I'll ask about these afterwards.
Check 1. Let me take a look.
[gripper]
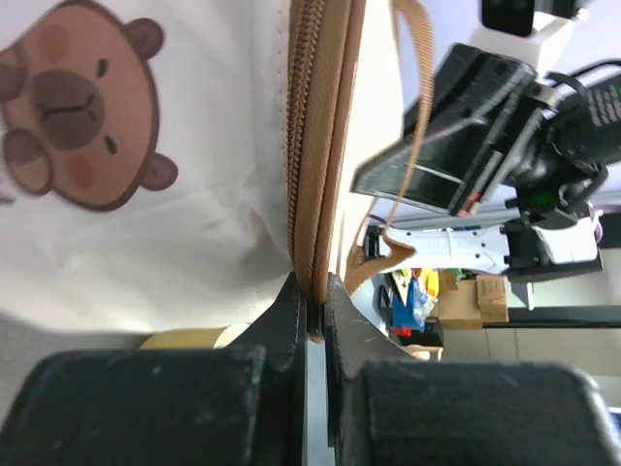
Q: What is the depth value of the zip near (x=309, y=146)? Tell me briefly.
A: Its depth is about 4.5 inches.
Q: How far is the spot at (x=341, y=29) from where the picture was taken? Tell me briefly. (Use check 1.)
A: Maybe 4.0 inches.
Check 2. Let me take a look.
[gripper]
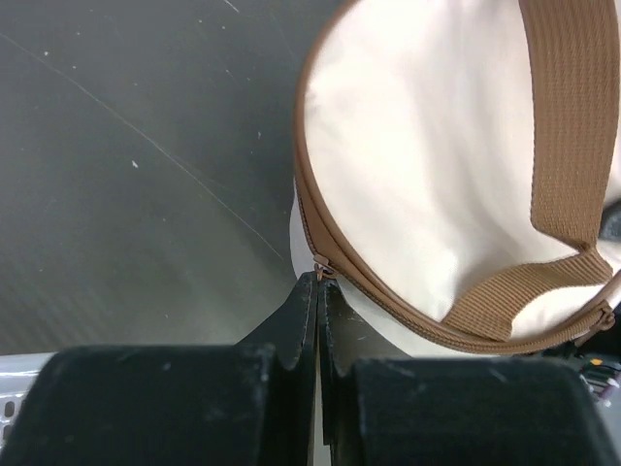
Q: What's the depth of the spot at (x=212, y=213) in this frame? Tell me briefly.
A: That's 13.3 inches.
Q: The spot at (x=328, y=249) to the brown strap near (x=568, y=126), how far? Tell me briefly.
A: About 4.4 inches, straight-line.
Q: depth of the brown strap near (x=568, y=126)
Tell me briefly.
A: Approximately 6.1 inches.
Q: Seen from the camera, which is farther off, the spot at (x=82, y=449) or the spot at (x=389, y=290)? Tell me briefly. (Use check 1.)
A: The spot at (x=389, y=290) is the farther one.
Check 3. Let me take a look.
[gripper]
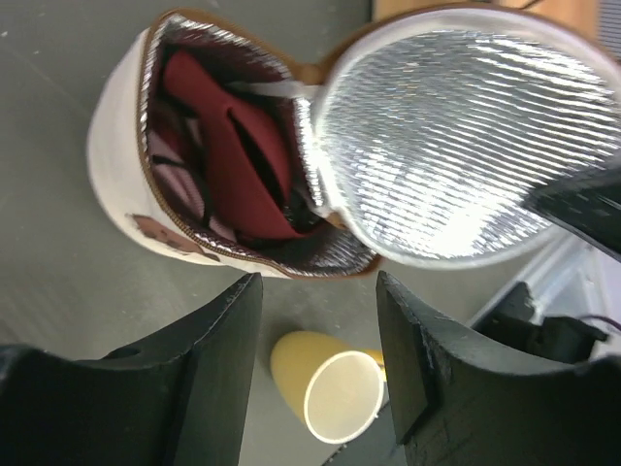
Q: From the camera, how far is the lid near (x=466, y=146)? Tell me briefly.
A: Somewhere near 8.2 inches.
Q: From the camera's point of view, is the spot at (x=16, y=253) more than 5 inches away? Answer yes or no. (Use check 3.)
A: Yes
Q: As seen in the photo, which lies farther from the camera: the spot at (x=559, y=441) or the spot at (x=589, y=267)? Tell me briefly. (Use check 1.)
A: The spot at (x=589, y=267) is further away.
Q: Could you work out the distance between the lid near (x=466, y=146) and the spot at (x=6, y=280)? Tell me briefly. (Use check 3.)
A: Just about 13.4 inches.
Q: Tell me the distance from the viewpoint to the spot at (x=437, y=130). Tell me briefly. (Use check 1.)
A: Depth: 8.8 inches.
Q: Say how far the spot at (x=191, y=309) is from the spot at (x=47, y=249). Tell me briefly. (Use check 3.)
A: Close to 5.0 inches.
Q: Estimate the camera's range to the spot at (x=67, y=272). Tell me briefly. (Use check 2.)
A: I'd say 11.4 inches.
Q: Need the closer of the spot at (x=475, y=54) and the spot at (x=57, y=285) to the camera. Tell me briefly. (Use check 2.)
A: The spot at (x=475, y=54) is closest.
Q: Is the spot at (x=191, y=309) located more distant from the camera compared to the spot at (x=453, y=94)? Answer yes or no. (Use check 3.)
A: Yes
